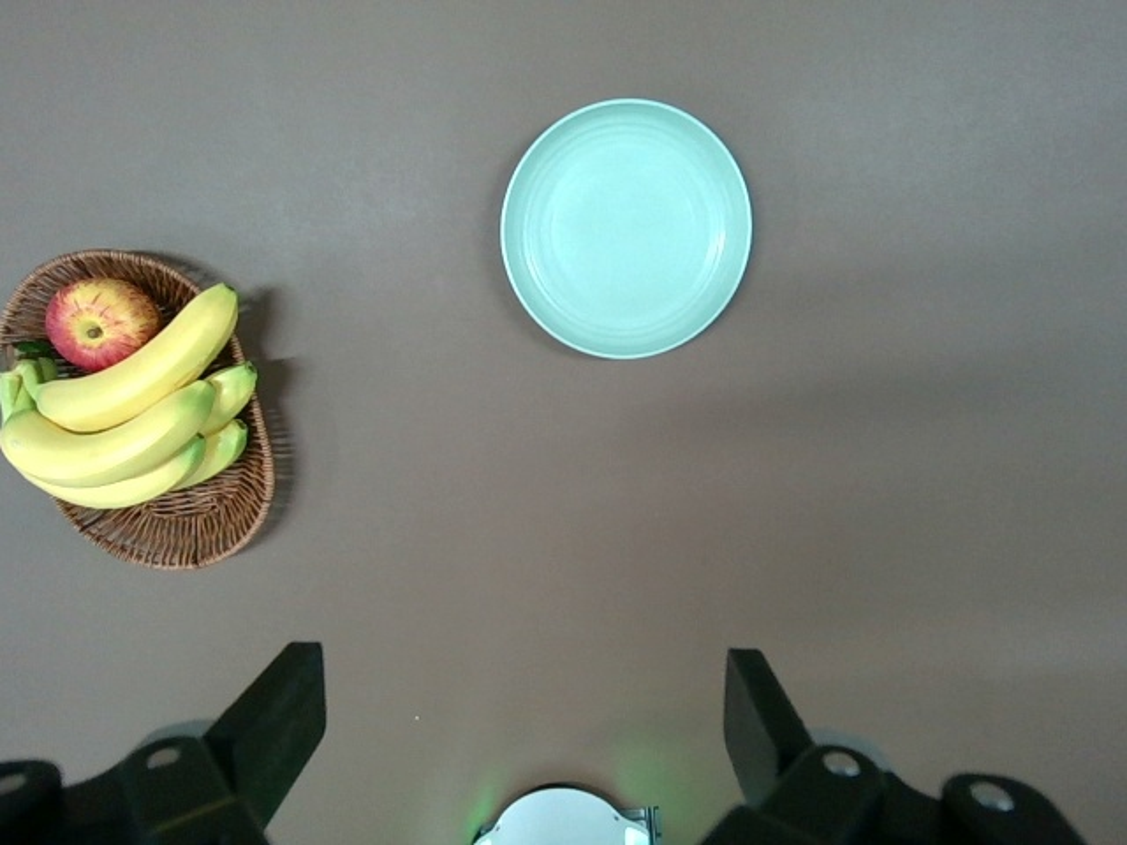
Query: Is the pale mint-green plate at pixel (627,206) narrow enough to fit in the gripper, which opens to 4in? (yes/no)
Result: no
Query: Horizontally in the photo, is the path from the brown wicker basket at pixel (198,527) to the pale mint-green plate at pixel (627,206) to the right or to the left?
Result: right
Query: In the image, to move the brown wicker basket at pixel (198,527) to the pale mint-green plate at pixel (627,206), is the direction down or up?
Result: up
